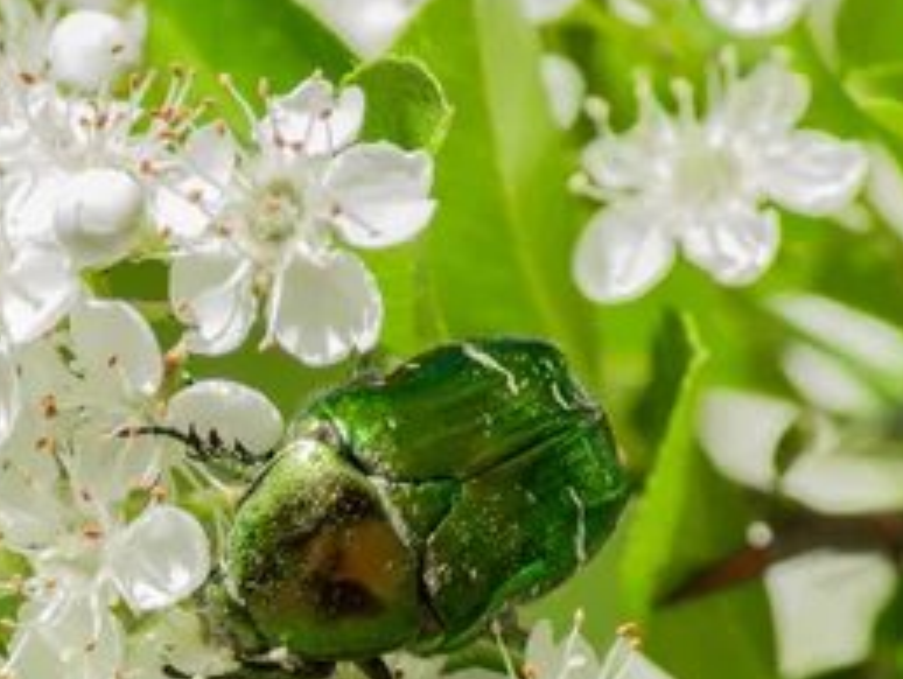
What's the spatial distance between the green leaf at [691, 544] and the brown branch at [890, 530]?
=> 17 mm
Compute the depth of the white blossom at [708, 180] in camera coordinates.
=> 152 mm
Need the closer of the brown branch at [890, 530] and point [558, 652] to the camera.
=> point [558, 652]
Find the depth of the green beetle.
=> 142 mm
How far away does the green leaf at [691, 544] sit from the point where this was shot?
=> 149 mm
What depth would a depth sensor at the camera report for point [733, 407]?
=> 168 mm
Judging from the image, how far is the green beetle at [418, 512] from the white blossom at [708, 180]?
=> 22 mm
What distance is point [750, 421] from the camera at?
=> 169 mm
